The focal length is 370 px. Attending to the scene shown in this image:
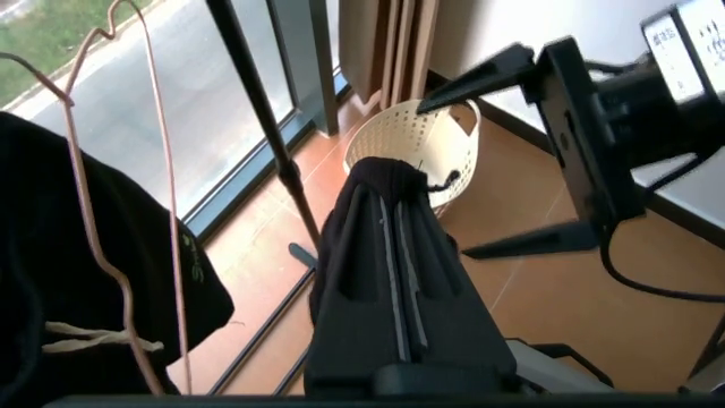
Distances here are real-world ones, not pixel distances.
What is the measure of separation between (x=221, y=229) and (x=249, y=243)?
13.0 centimetres

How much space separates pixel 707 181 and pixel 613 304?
1.585 feet

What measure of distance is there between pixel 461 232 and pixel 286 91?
91.9 centimetres

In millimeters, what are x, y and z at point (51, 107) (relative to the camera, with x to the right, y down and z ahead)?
(-727, -224, 866)

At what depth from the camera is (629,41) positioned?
1026mm

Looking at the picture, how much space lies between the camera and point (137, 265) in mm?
483

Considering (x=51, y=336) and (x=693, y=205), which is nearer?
(x=51, y=336)

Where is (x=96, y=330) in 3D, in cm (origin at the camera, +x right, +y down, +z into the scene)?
(-26.4, 12.8, 36.8)

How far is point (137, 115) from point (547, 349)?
4.362 ft

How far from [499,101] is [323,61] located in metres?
0.736

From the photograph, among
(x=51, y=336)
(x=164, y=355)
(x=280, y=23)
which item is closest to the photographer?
(x=51, y=336)

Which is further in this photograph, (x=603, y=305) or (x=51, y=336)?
(x=603, y=305)

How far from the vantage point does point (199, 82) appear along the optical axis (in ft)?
3.928

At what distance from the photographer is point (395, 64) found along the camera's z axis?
143.5 centimetres

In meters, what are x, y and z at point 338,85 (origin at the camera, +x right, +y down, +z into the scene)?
(-0.101, -0.529, 1.678)

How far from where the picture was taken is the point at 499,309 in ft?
4.130

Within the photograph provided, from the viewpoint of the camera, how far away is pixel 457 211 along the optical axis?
1.427 metres

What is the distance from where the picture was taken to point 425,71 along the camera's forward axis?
1436 mm

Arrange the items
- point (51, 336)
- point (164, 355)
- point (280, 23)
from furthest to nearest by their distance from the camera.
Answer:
point (280, 23)
point (164, 355)
point (51, 336)

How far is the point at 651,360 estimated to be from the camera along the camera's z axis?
1179mm

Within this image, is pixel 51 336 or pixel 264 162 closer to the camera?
pixel 51 336

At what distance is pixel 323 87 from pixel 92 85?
70.7cm

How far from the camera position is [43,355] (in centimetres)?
29.1
